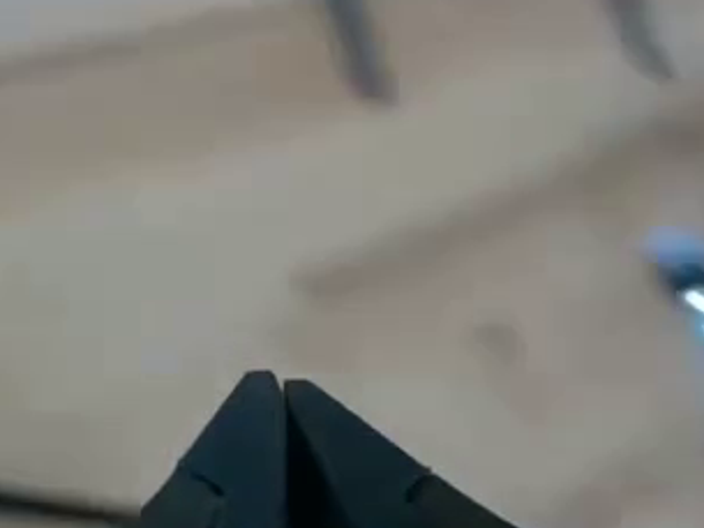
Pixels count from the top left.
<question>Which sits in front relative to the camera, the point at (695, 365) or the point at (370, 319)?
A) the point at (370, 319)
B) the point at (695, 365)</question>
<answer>A) the point at (370, 319)</answer>
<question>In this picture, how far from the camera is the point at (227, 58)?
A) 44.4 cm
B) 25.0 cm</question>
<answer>B) 25.0 cm</answer>
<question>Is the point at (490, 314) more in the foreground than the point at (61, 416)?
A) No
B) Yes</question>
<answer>A) No</answer>
